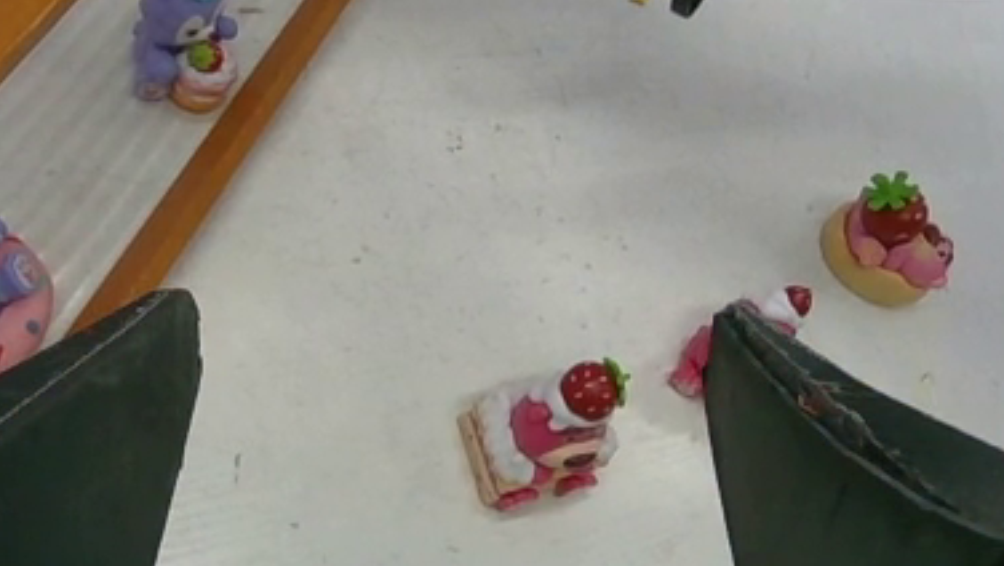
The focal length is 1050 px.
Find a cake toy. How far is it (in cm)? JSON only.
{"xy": [890, 254], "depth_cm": 51.9}
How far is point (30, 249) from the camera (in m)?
0.365
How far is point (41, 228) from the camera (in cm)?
39.4
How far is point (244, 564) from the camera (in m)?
0.363
